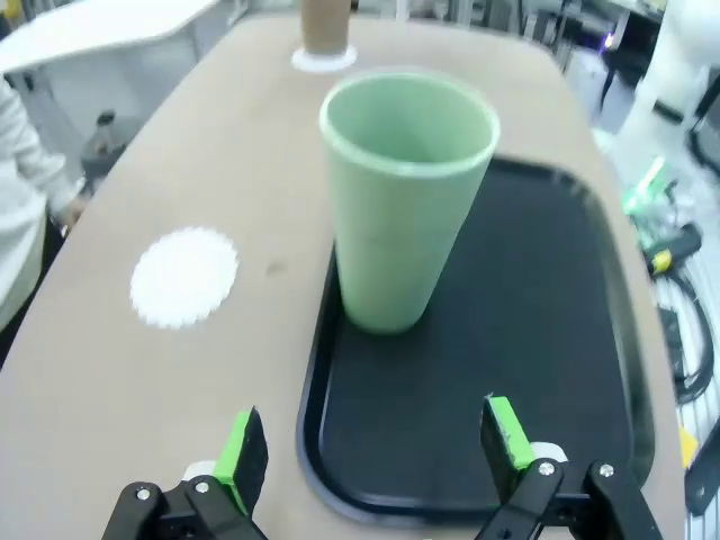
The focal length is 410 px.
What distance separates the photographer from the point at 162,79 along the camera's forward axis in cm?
224.3

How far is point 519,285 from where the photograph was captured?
32.2cm

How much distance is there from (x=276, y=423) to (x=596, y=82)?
1.975 metres

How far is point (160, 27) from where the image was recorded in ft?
2.373

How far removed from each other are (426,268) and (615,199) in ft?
1.034

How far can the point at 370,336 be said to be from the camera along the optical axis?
293 millimetres

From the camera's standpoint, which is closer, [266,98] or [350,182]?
[350,182]

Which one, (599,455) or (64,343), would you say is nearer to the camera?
(599,455)

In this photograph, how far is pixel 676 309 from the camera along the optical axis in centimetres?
48.1

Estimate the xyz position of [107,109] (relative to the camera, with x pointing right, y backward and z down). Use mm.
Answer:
(-1566, -2069, -1033)

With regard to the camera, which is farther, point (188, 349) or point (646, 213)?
point (646, 213)

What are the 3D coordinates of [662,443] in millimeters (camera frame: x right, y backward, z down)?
(241, -237, 134)

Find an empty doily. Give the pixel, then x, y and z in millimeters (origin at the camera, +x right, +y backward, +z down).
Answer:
[182, 276], at (-147, -323, 1)

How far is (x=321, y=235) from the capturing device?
13.79 inches

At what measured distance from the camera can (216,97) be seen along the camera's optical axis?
1.604 feet

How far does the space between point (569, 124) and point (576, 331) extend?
0.324 meters

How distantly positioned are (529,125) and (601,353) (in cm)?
31.1

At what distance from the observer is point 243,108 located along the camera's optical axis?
0.469 meters
